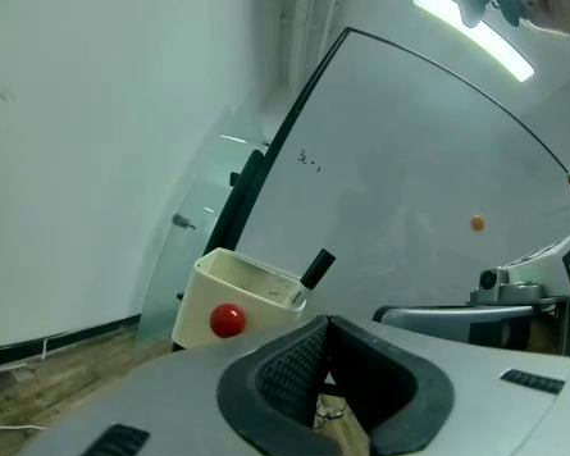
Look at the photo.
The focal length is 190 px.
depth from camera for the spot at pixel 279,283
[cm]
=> 24.6 centimeters.
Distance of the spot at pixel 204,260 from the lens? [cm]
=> 22.8 centimeters.
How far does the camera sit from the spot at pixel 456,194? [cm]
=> 31.3 centimeters.
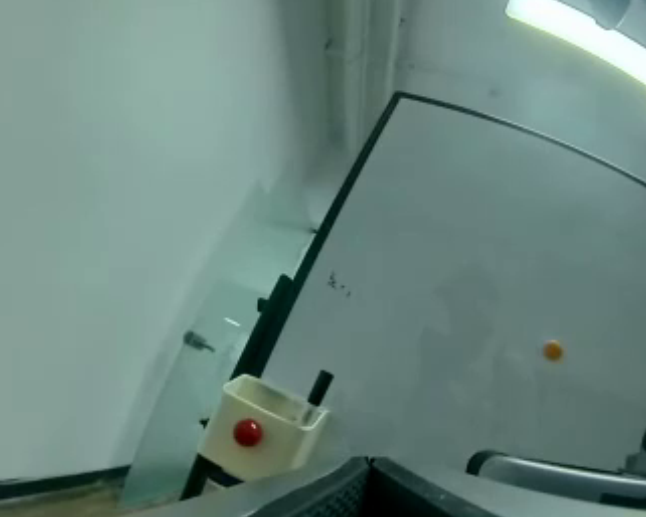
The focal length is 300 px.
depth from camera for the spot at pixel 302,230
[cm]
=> 322.9 centimeters.
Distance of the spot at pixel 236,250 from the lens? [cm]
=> 236.0 centimeters.
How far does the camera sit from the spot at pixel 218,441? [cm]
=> 32.4 centimeters.
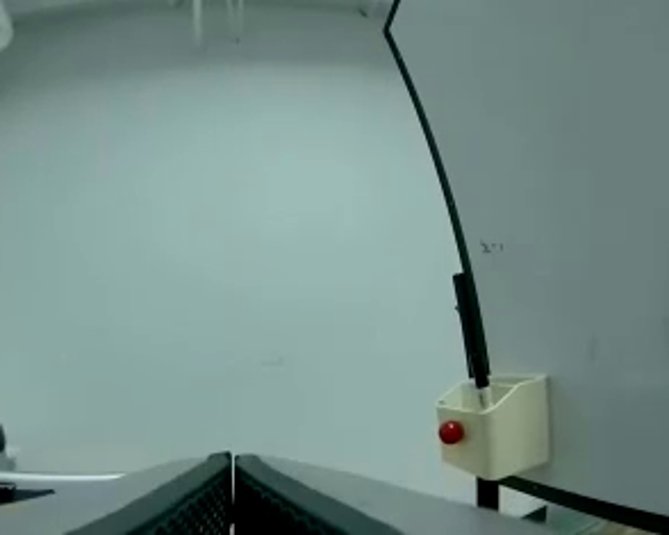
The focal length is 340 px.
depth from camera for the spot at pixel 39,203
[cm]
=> 134.8 centimeters.
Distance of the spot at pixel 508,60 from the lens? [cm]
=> 47.3 centimeters.
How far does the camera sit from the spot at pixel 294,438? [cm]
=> 147.3 centimeters.
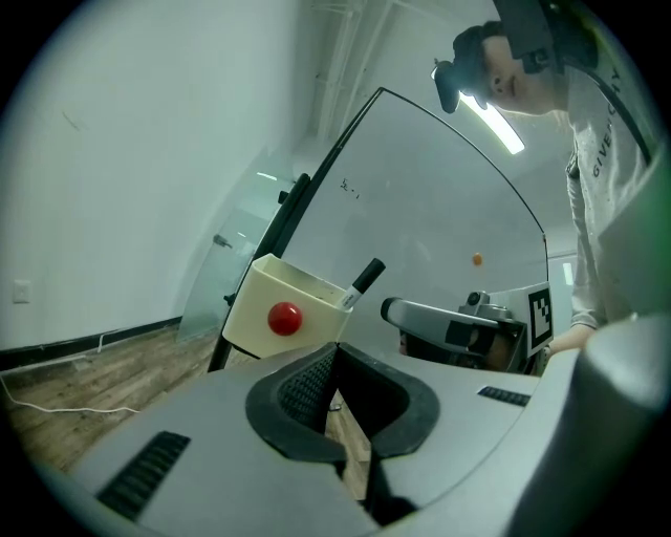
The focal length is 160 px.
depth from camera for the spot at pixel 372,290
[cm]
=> 28.2 centimeters.
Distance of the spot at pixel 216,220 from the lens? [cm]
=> 137.5 centimeters.
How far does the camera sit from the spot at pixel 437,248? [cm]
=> 32.7 centimeters.
